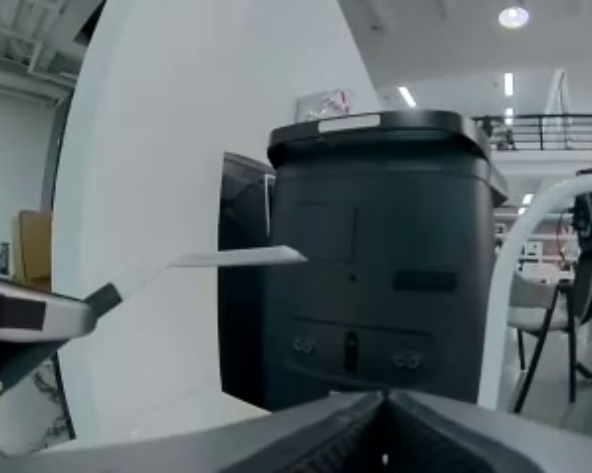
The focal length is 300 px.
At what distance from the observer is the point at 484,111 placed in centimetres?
487.7

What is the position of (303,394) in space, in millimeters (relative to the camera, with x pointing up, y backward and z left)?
(-356, -641, -4)

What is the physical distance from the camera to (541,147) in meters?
4.188

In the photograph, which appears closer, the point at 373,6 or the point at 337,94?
the point at 337,94

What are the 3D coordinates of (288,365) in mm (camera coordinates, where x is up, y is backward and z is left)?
(-294, -672, 28)

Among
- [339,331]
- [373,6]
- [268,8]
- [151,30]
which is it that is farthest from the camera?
[373,6]

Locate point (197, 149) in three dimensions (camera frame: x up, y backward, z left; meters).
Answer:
(0.150, -0.531, 0.177)

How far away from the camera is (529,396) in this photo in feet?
3.574

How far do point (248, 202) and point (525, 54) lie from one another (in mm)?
6040

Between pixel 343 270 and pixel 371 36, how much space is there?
21.959 ft

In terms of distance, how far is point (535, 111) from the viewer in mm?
4348

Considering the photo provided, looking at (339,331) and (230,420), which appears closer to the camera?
(230,420)

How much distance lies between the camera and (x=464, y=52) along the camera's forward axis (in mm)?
4530

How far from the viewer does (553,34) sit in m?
3.454

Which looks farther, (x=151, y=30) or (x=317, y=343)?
(x=317, y=343)

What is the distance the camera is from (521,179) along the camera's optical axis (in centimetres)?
462.1

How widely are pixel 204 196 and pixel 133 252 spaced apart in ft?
0.521

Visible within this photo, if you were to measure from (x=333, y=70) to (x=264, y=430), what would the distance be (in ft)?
9.771

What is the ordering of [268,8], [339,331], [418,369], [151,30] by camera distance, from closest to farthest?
[151,30] < [418,369] < [339,331] < [268,8]

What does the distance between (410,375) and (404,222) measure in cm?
30.0

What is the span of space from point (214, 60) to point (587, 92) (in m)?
6.453

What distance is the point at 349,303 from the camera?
589mm

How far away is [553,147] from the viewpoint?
13.338 feet
